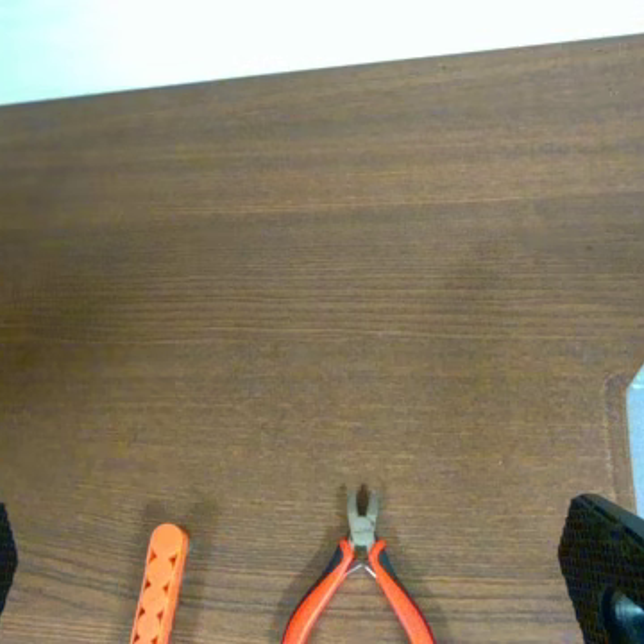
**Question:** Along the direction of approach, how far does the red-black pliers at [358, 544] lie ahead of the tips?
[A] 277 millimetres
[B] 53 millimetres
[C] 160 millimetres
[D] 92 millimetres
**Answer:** [C] 160 millimetres

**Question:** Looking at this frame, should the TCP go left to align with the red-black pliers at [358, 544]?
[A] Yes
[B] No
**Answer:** [B] No

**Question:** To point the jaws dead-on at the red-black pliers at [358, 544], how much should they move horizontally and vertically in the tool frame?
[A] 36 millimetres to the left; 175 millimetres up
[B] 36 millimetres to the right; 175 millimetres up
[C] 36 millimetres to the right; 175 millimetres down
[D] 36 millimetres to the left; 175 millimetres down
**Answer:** [C] 36 millimetres to the right; 175 millimetres down

